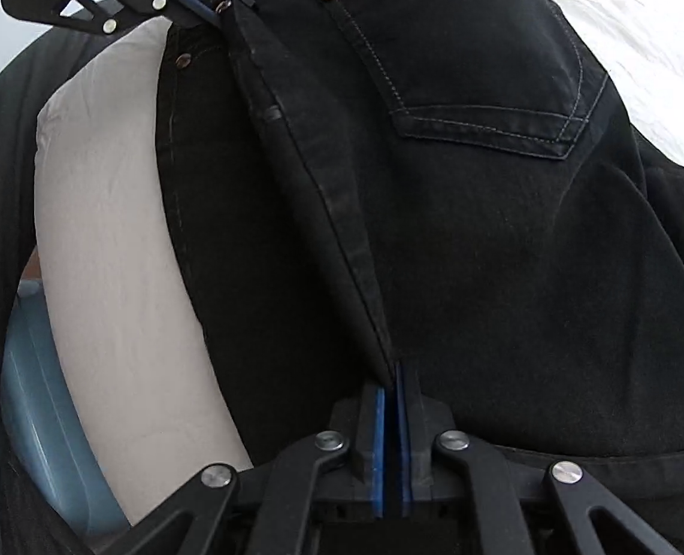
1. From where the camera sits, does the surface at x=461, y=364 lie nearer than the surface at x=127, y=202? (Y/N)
Y.
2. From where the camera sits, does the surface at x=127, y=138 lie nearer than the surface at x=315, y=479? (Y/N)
N.
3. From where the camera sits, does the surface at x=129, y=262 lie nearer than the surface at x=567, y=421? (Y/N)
N.
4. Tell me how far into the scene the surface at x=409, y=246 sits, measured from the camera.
About 11.5 cm from the camera.
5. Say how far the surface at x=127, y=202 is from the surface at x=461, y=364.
Around 17.1 cm.
